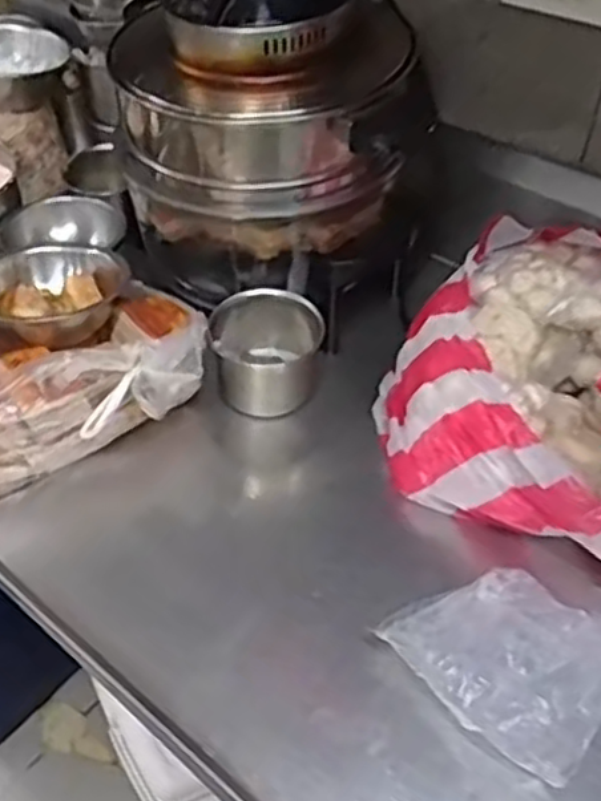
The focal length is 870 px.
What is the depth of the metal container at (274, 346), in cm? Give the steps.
Edges: (267, 288), (267, 420)
Physical size ≈ 14.2 cm
Size in pixels = 420 - 288 = 132 px
Distance = focal length · physical size / size in pixels = 870 · 14.2 / 132 = 93.6 cm
